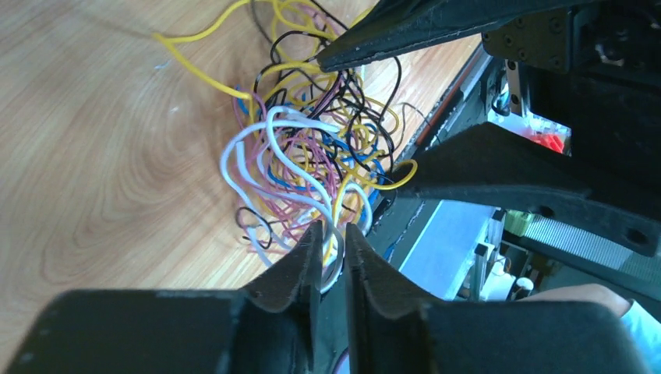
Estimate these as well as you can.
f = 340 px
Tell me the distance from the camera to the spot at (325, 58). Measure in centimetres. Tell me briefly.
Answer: Estimated at 13.9 centimeters.
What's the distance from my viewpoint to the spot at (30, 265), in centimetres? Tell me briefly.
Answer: That's 12.5 centimeters.
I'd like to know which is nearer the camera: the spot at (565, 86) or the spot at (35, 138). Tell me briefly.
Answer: The closer one is the spot at (35, 138).
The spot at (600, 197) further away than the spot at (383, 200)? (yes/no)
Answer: no
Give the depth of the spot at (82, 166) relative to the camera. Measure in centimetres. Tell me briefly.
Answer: Roughly 12.7 centimeters from the viewpoint.
